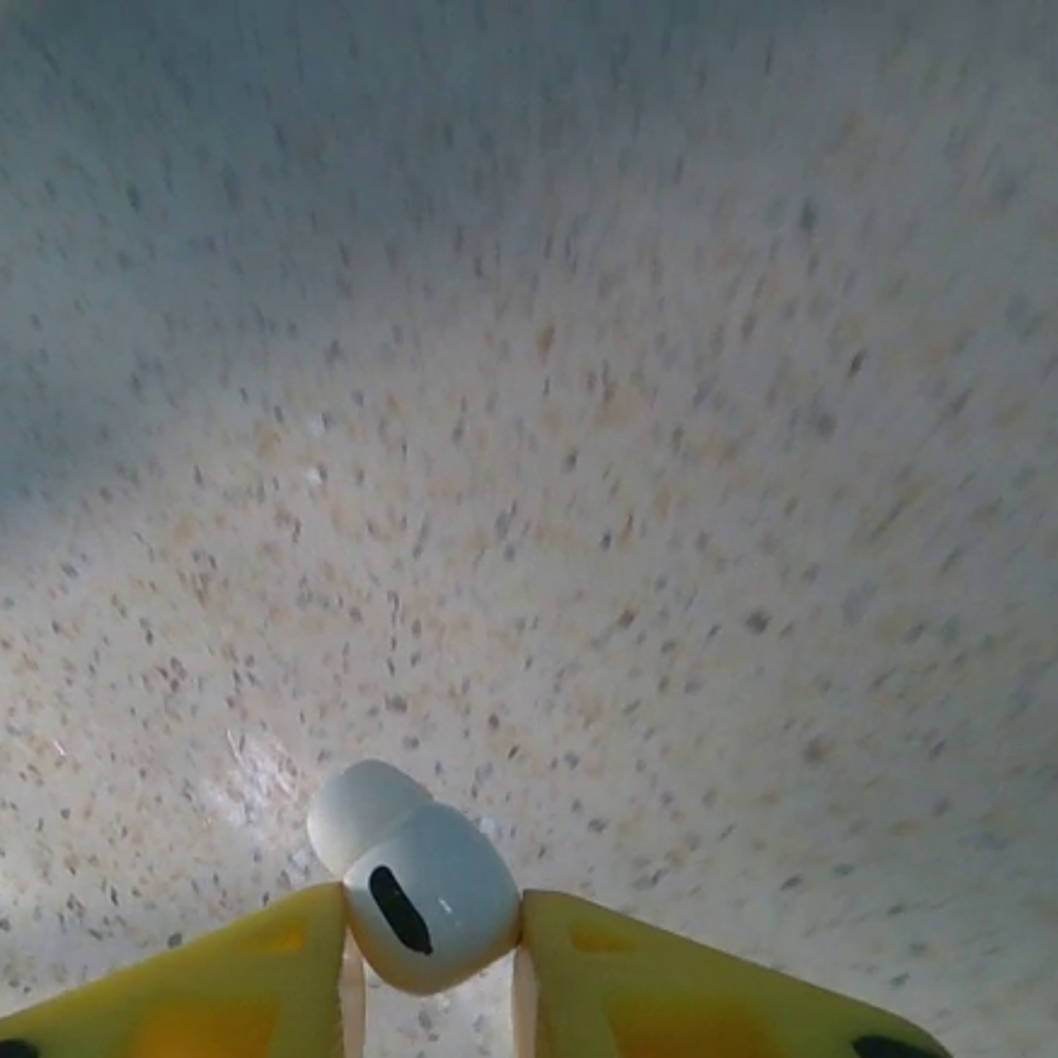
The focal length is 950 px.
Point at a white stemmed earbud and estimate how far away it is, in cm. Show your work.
Pixel: (429, 884)
Edge pixels: (360, 763), (467, 975)
Span in the image = √((467 − 360)² + (975 − 763)²) = 237 px
Actual span ≈ 2.1 cm
Distance = focal length × actual span / span in the image = 950 × 2.1 / 237 = 8.4 cm
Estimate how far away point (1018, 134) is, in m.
0.160
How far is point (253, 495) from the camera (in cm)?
20.8
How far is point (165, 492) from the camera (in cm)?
21.7
